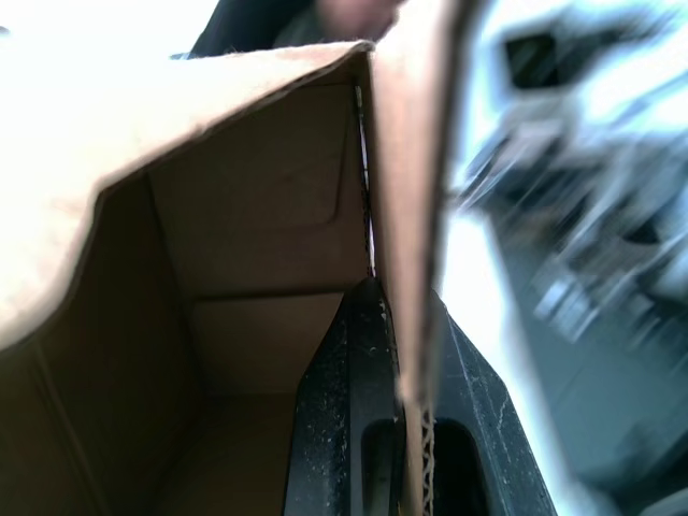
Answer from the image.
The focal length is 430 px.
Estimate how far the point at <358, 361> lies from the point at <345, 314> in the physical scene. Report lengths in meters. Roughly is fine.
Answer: ~0.01 m
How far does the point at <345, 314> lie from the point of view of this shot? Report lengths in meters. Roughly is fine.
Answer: Roughly 0.07 m from the viewpoint.
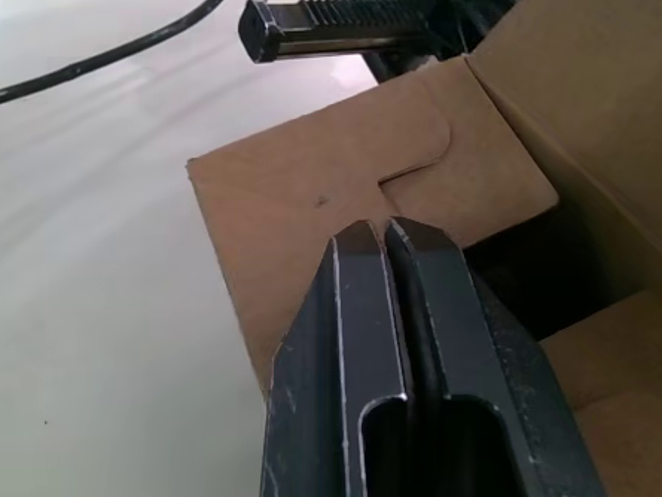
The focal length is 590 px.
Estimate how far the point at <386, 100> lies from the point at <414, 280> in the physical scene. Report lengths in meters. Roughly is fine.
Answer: ~0.06 m
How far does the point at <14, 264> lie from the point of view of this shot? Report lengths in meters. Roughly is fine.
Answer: Roughly 0.19 m from the viewpoint.
